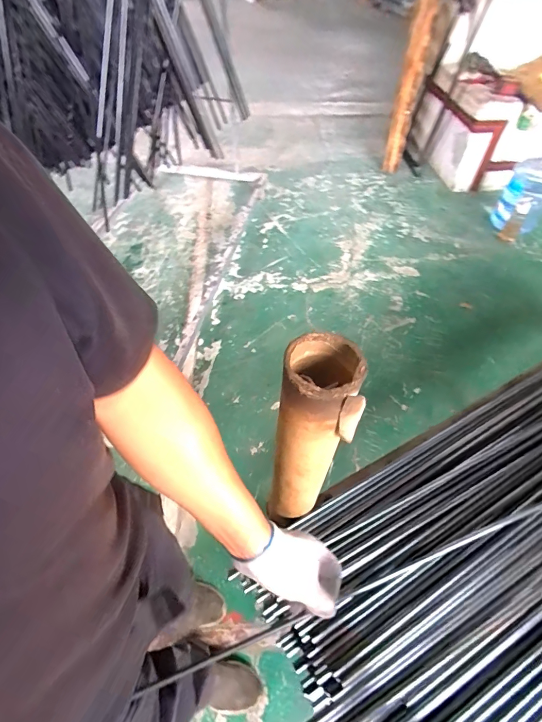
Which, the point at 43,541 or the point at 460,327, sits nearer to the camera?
the point at 43,541

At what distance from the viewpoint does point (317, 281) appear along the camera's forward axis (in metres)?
2.042

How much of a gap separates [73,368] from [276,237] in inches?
84.69

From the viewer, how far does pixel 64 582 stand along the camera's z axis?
25.0 centimetres

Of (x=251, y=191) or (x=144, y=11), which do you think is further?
(x=251, y=191)

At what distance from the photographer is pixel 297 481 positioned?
59.0 centimetres

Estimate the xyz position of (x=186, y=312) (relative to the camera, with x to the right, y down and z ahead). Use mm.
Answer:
(-410, -235, 1929)

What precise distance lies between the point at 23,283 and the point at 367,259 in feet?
6.868

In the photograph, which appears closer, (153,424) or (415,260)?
(153,424)

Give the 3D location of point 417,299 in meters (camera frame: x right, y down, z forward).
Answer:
(0.716, -0.299, 1.942)

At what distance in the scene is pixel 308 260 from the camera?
211.1 centimetres

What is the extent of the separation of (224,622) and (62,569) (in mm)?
1155

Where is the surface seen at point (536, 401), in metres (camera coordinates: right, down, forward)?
(0.604, 0.093, 0.902)

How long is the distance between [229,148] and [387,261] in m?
1.256

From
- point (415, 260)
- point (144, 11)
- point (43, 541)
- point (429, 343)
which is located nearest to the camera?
point (43, 541)

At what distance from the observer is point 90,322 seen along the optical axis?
0.906 ft

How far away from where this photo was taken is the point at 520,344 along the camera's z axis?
184.1 cm

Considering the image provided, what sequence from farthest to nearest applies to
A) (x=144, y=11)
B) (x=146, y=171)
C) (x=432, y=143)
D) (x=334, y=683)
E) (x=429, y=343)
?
(x=432, y=143)
(x=429, y=343)
(x=146, y=171)
(x=144, y=11)
(x=334, y=683)

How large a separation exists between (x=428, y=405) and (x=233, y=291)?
42.57 inches

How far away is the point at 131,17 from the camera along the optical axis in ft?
3.506

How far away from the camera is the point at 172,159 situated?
1.480 meters

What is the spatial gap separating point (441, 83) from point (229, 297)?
1752mm

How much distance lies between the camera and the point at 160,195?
2.410 metres
